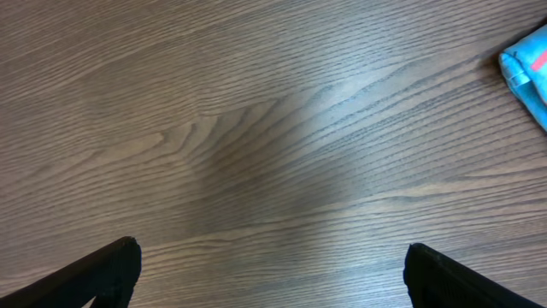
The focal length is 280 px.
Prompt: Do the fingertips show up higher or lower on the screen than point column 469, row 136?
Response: Lower.

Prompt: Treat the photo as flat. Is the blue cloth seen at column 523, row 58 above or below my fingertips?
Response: Above.

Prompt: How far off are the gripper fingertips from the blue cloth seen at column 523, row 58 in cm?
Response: Approximately 27.1cm.

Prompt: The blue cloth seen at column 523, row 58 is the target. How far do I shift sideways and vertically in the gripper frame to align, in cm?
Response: Right: 20.7cm / up: 4.3cm.

